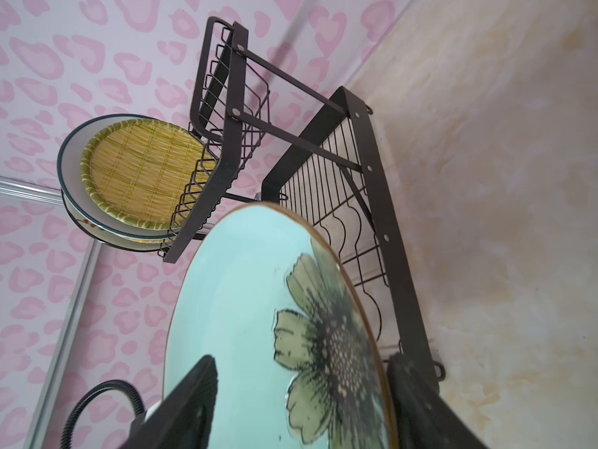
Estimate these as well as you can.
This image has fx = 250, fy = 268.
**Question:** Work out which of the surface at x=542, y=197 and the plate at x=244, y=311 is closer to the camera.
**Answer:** The plate at x=244, y=311

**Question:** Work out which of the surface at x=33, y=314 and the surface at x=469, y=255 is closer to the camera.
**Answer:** The surface at x=469, y=255

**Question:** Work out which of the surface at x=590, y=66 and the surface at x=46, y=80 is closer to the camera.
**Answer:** The surface at x=590, y=66

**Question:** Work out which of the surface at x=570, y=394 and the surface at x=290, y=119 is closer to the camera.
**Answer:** The surface at x=570, y=394

